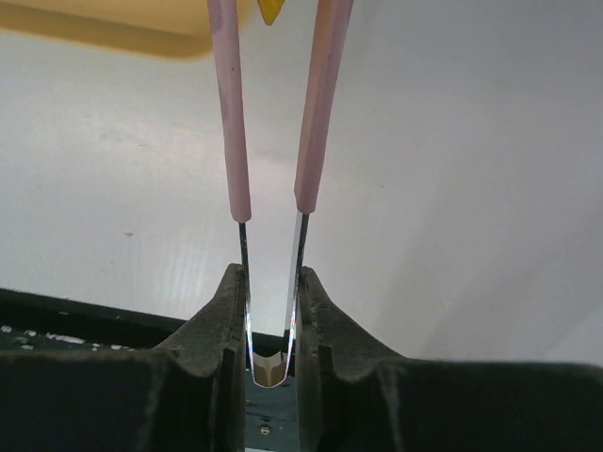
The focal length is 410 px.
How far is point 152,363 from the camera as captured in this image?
33 millimetres

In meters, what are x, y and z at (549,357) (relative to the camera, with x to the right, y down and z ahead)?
(0.194, 0.103, 0.326)

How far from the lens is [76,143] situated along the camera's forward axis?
0.689 feet

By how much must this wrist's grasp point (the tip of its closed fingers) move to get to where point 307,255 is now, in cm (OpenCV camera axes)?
(1.3, 0.2, 11.1)

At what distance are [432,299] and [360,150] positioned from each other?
12.8 centimetres

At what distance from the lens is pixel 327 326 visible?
0.297 ft

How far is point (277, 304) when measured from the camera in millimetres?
284

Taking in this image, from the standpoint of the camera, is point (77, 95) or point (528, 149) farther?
point (528, 149)

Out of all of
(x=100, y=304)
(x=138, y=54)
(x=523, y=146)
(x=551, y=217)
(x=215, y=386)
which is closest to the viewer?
(x=215, y=386)

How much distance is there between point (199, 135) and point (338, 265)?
0.392 ft

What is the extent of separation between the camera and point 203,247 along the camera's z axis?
0.831 feet

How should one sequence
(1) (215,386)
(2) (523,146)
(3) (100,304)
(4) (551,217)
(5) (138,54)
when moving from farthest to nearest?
1. (3) (100,304)
2. (4) (551,217)
3. (2) (523,146)
4. (5) (138,54)
5. (1) (215,386)

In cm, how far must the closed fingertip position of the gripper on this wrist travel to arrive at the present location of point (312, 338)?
6.7

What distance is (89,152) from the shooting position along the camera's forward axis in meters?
0.21

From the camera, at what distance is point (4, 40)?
0.590 ft

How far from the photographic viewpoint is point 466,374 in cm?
3.4

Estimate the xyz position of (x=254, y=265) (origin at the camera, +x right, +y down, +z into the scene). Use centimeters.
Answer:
(-3.0, 2.5, 26.2)

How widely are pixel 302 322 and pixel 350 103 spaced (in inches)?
5.52

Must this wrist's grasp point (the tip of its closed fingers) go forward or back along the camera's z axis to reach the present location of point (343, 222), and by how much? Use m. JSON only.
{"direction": "forward", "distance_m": 0.096}

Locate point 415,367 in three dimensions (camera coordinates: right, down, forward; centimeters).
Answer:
(0.9, 1.2, 3.4)

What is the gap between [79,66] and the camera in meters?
0.19

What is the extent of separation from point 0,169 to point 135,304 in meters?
0.12

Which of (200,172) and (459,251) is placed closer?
(200,172)

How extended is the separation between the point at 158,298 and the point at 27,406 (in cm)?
26.3

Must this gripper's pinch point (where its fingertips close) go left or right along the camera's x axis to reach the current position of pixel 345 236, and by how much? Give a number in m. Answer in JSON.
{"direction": "right", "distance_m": 0.036}

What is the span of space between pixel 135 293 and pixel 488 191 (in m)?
0.23

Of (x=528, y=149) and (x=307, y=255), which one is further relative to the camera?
(x=307, y=255)
